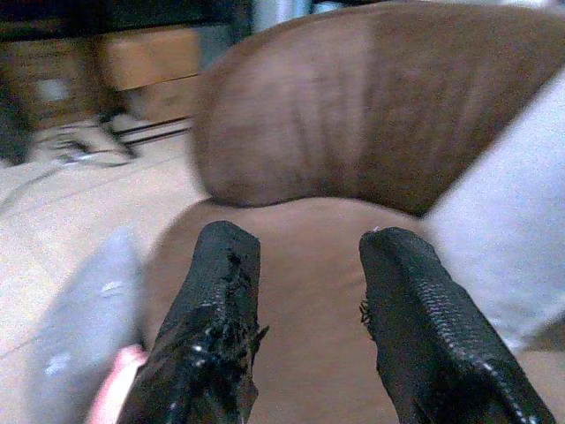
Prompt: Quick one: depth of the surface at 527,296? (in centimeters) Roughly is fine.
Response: 42 cm

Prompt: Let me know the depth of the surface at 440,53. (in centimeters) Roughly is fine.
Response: 62 cm

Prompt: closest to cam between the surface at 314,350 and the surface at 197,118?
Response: the surface at 314,350

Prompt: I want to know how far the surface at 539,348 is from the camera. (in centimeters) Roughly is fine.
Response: 46 cm

